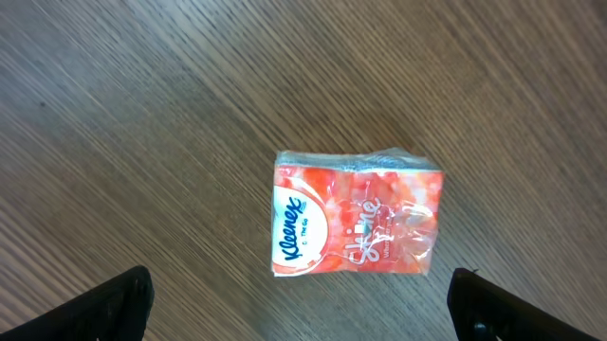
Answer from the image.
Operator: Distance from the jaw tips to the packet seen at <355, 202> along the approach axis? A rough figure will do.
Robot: 4 cm
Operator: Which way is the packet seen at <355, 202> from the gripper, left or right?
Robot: Right
